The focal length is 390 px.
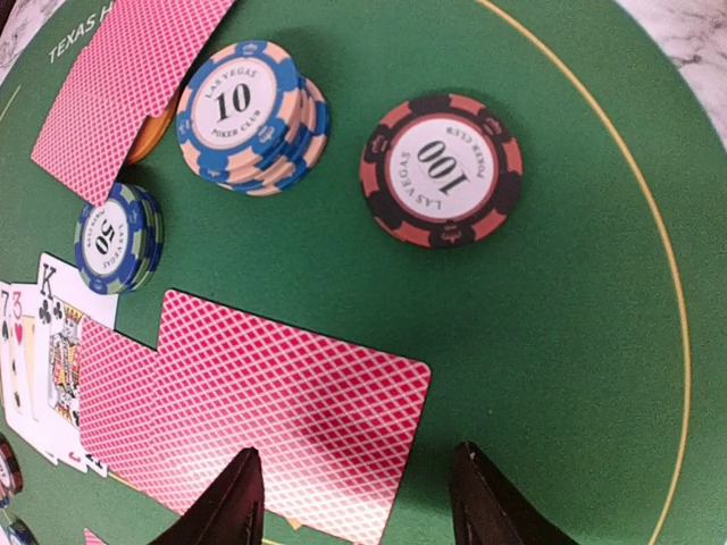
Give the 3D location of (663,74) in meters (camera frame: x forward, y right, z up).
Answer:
(0.080, 0.092, 0.058)

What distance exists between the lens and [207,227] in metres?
0.117

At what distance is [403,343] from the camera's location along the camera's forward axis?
100 millimetres

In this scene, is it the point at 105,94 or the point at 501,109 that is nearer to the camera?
the point at 501,109

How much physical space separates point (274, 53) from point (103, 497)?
19.3 centimetres

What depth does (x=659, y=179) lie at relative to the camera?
0.269 feet

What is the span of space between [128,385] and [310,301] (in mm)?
83

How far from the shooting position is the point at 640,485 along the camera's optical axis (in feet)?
0.264

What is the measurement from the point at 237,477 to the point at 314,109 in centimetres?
9.6

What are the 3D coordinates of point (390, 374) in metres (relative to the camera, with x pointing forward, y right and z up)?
(0.101, 0.009, -0.028)

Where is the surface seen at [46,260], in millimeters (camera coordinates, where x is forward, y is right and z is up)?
(143, -143, 4)

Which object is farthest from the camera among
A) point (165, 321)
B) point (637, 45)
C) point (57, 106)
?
point (57, 106)

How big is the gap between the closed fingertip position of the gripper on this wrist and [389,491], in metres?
0.016

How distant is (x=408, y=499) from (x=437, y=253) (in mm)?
70

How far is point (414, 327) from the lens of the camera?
100 mm

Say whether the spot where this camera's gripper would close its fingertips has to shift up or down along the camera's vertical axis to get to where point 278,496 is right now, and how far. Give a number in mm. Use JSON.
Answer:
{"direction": "down", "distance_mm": 20}

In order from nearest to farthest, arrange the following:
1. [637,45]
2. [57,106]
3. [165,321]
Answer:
[637,45] < [165,321] < [57,106]

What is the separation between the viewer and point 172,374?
0.120 m

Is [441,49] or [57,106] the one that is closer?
[441,49]

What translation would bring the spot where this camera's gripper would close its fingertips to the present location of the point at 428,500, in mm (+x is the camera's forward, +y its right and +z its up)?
(4, 20, -14)

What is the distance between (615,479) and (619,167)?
87 mm

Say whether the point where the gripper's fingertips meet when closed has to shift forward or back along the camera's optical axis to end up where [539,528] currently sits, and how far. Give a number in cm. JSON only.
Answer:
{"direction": "back", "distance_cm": 3.9}

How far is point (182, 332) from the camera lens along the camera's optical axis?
0.119 m

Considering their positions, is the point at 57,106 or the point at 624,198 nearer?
the point at 624,198

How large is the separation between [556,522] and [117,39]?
0.246 meters

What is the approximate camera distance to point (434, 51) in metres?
0.099

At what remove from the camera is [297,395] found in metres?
0.108
